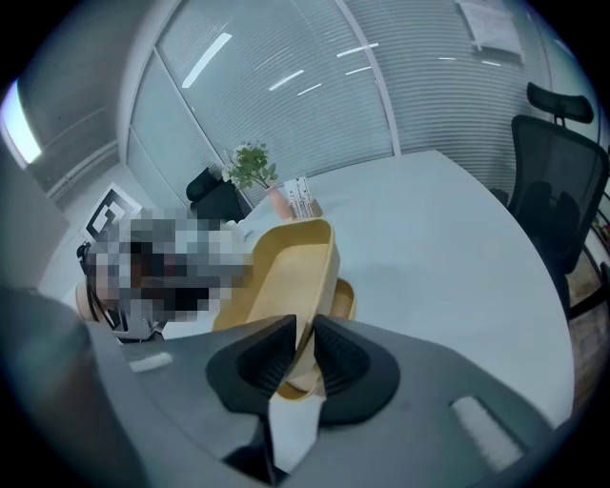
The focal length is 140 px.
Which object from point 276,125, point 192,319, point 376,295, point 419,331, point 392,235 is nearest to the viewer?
point 419,331

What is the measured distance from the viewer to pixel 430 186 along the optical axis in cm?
32.3

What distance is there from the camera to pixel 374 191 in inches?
16.69

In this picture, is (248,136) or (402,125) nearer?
(402,125)

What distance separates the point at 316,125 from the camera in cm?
60.9

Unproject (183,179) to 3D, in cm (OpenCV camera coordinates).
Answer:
(-129.3, -68.4, 119.2)

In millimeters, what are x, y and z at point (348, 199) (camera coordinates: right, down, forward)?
(144, -145, 451)

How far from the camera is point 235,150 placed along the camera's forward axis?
39.2 centimetres

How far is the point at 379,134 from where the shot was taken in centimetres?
54.7

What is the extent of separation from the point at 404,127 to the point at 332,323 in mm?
833

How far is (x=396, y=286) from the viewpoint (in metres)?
0.20

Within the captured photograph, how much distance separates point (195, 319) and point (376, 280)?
493mm

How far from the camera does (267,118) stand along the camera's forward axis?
0.64 meters

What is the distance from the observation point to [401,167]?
468 mm

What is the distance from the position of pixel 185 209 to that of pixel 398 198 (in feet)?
7.42

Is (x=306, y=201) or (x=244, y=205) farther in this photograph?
(x=244, y=205)

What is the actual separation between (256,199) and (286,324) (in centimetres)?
116.7
